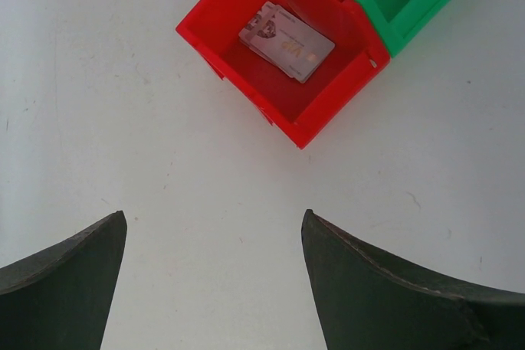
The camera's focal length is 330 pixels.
Prompt: Looking at the pale card at pixel (x=287, y=42), how wide is it?
A) 1.7 centimeters B) 0.9 centimeters C) 3.1 centimeters D) 5.8 centimeters
Response: D

Prompt: Give me the depth of the pale card at pixel (x=287, y=42).
A) 37.4 centimeters B) 81.5 centimeters
Response: A

